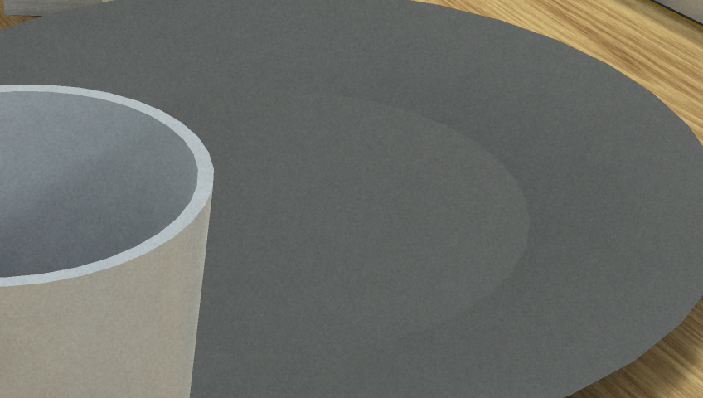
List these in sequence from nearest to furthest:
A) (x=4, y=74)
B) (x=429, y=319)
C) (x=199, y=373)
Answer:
(x=199, y=373)
(x=429, y=319)
(x=4, y=74)

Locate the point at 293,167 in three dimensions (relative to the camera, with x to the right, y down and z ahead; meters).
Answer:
(-0.017, -0.009, 0.598)

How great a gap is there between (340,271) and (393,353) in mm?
45

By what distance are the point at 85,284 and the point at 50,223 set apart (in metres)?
0.073

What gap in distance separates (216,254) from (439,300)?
0.064 m

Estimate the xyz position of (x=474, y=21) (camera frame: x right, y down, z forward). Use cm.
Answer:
(4.0, -5.8, 66.4)

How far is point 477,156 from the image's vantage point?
1.990 feet

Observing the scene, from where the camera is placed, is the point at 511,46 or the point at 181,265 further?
the point at 511,46

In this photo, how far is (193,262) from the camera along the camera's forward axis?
1.235 ft

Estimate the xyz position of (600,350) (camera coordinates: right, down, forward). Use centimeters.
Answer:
(6.2, 3.8, 50.1)

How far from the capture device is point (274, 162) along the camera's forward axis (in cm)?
60.1

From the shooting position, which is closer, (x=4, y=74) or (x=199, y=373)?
(x=199, y=373)

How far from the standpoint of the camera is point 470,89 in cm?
63.3

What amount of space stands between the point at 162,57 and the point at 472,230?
13.3 cm

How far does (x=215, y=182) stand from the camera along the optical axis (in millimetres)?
589

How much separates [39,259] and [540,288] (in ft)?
0.524

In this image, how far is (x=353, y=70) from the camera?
2.121 feet

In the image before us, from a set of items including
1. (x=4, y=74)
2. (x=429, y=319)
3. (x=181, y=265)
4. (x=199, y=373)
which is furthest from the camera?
(x=4, y=74)

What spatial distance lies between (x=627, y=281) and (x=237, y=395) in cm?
11.3

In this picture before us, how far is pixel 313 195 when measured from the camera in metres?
0.584

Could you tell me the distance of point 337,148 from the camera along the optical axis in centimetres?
60.9

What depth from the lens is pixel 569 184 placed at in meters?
0.585
